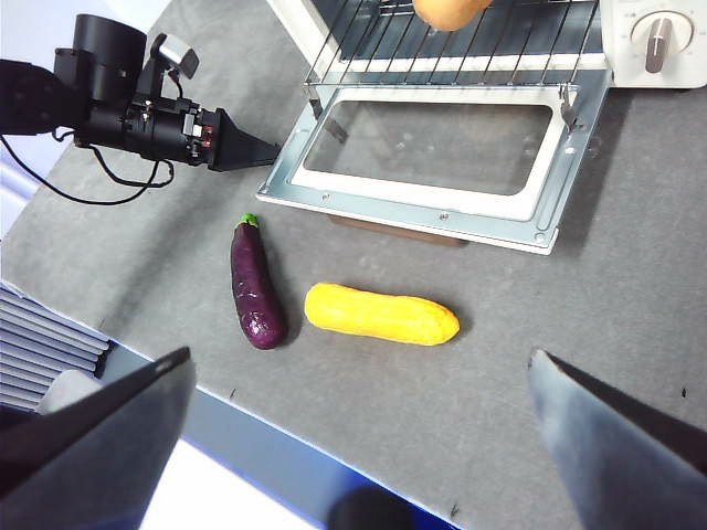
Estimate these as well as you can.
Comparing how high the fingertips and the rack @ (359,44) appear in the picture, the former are lower.
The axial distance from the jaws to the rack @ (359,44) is 16.6in.
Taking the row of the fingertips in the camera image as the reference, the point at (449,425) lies below it.
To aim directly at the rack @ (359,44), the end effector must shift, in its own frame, up.
